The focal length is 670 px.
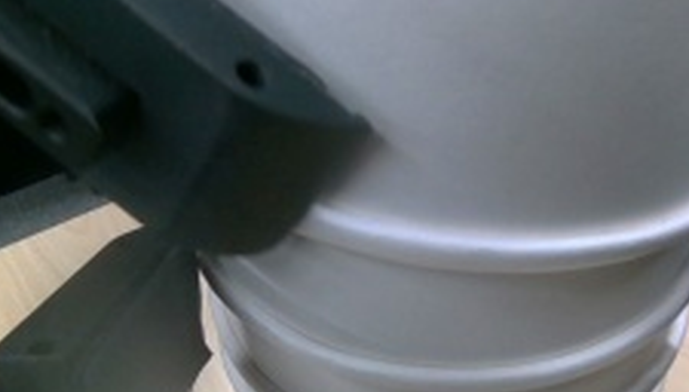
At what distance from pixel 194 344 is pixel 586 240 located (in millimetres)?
56

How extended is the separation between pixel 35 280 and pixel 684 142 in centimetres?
49.9

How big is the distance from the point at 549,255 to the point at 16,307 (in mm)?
477

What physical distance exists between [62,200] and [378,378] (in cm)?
150.6

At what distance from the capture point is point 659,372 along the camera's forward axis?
8.7 cm

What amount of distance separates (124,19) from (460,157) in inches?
1.21

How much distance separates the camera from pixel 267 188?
0.186 feet

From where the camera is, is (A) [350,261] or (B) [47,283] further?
(B) [47,283]

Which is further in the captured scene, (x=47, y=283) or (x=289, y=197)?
(x=47, y=283)

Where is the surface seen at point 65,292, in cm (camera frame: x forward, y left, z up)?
(7.7, 3.1, -1.1)

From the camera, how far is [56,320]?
7.2 centimetres

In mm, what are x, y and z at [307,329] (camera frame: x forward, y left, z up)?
(77, 4, -15)

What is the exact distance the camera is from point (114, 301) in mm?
75

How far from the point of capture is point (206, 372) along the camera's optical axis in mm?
410

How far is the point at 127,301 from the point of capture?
0.246 ft

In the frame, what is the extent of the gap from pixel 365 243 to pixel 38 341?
0.03 m

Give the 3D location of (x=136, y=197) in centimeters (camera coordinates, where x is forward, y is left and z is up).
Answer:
(6.7, 2.0, 0.0)

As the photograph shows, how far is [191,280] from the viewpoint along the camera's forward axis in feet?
0.30

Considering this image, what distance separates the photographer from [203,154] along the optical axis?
0.204ft

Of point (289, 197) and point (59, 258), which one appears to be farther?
point (59, 258)

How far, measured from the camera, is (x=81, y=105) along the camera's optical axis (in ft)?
0.19
